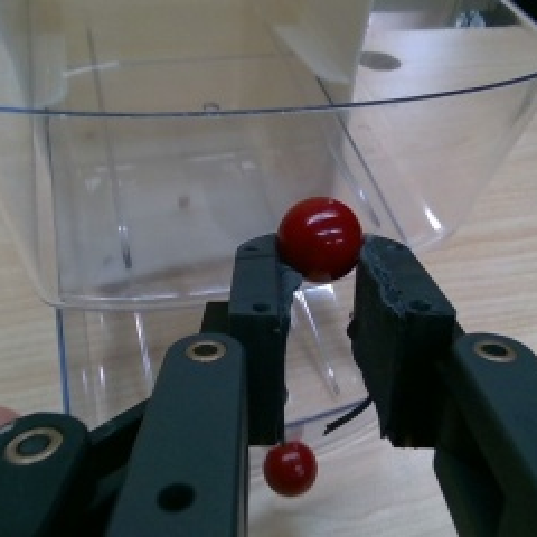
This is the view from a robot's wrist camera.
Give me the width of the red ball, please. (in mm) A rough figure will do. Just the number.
19
